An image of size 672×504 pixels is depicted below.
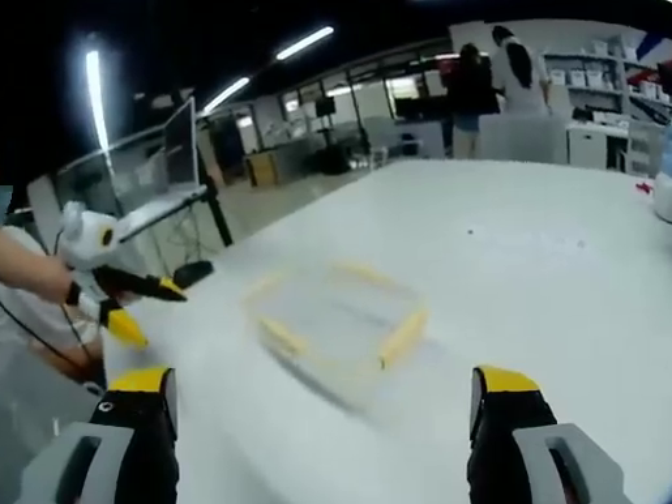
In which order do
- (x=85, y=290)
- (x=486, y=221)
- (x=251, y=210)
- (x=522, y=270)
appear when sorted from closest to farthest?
(x=85, y=290) → (x=522, y=270) → (x=486, y=221) → (x=251, y=210)

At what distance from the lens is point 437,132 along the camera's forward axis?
10.408 ft

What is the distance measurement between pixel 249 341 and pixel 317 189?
12.039ft

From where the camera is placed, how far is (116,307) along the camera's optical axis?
0.224m

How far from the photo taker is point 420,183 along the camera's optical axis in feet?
2.541

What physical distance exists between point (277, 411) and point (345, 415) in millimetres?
65

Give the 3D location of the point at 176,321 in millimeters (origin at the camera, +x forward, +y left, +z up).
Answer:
(397, 263, -120)

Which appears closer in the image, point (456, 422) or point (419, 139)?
point (456, 422)

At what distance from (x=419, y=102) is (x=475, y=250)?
4318 mm

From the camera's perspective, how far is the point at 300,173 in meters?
4.757

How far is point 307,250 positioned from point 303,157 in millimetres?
4515

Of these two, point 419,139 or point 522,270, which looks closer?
point 522,270

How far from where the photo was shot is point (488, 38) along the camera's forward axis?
125.41 inches

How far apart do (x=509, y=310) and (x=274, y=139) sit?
5209 mm

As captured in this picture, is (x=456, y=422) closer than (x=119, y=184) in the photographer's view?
Yes

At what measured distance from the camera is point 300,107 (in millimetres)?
4691

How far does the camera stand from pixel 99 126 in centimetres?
306.0

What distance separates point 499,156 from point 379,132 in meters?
2.522

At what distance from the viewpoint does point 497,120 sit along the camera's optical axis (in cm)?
114.2

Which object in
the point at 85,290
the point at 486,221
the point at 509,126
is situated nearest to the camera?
the point at 85,290

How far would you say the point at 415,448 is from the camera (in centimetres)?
16.9

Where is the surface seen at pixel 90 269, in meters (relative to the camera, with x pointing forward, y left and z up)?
(0.241, 0.300, -0.026)

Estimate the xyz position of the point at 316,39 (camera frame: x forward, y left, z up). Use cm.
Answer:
(363.4, 27.8, 354.3)
